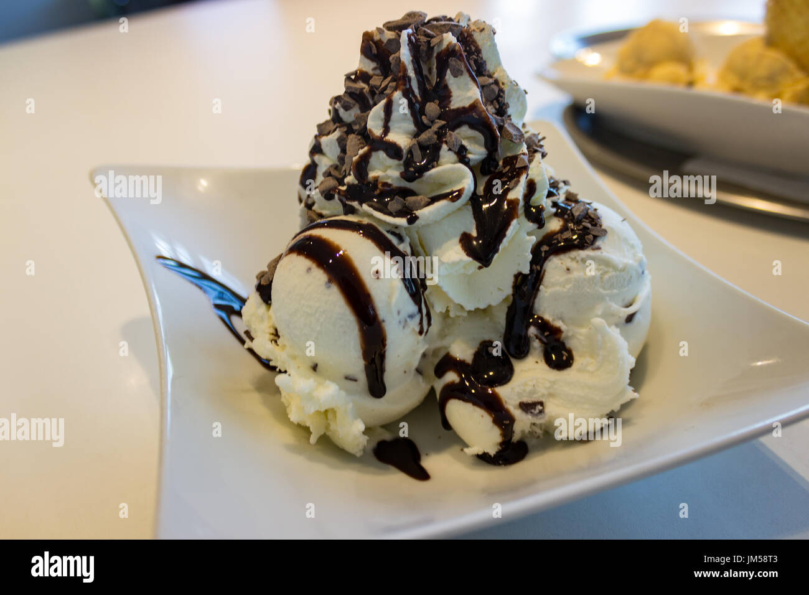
what length is the scoop of vanilla ice cream at <584, 327> Estimated 72 millimetres.
Any idea how wide the stack of ice cream scoops is? My estimate is 120 millimetres.
